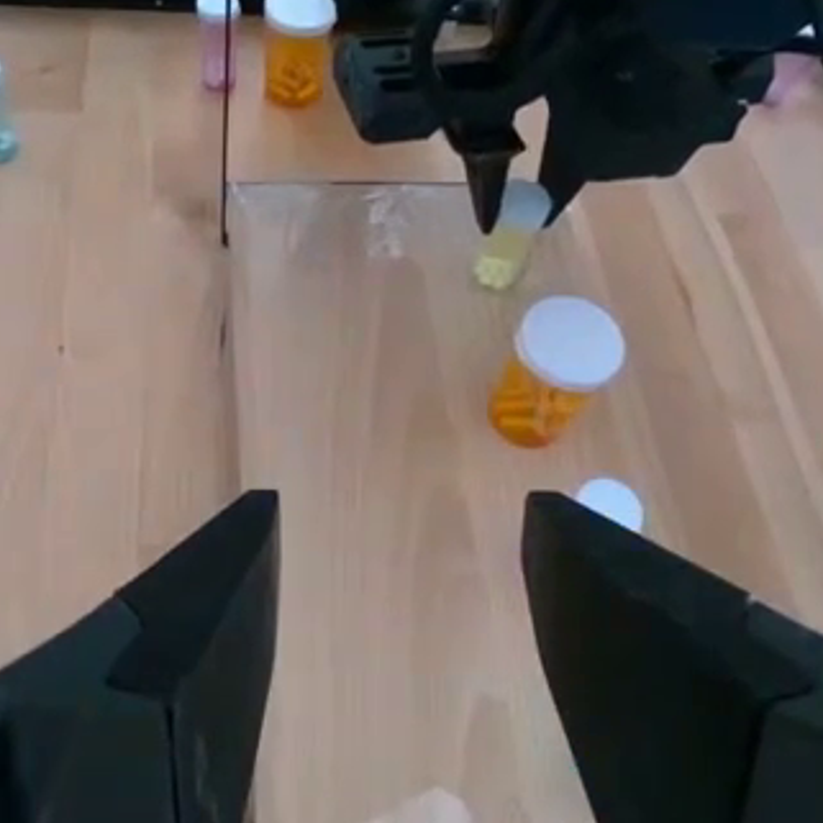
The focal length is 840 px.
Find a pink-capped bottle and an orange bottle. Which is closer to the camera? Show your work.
Pink-capped bottle: at (216, 3), depth ≈ 52.9 cm
Orange bottle: at (565, 362), depth ≈ 35.0 cm
Compare the depths: 35.0 < 52.9
Closer: orange bottle
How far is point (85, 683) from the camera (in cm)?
6.1
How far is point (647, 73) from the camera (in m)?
0.293
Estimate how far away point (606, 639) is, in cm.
8.1
